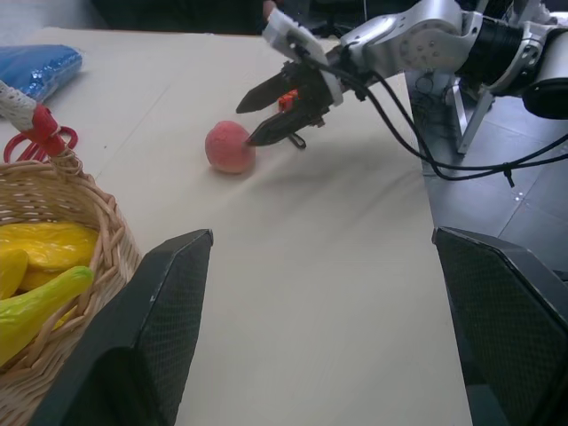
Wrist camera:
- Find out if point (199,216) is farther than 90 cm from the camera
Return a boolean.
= false
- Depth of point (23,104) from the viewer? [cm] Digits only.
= 21.7
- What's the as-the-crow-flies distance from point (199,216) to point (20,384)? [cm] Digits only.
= 21.5
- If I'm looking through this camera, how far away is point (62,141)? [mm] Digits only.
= 249
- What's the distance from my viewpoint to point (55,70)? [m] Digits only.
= 0.553
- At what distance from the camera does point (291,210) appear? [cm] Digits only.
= 37.8
